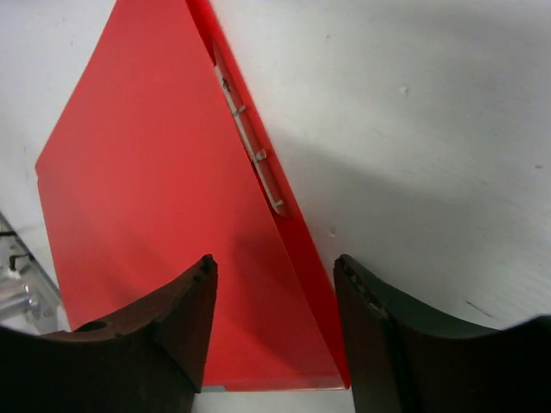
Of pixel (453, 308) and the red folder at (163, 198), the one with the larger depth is the red folder at (163, 198).
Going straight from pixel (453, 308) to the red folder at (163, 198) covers 6.5in.
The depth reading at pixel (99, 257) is 11.6in.
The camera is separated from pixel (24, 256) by 17.6in.
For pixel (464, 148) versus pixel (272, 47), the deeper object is pixel (272, 47).
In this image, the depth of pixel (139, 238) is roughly 9.5in.
